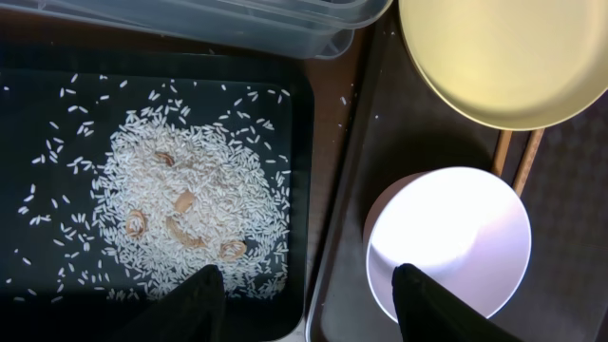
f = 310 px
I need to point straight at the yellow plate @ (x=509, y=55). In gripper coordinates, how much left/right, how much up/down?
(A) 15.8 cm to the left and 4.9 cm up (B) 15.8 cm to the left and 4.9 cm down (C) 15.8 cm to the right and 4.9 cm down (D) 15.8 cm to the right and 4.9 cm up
(D)
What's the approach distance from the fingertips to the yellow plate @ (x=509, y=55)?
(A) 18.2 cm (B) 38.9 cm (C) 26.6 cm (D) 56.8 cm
(A)
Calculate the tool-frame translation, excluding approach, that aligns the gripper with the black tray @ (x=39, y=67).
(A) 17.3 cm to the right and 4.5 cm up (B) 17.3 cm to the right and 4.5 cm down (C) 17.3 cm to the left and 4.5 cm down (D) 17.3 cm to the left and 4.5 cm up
(D)
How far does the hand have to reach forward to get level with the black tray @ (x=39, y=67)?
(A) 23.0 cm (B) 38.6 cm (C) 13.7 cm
(C)
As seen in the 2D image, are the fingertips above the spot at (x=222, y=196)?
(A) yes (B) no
(B)
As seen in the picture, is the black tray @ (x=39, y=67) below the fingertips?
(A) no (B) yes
(A)
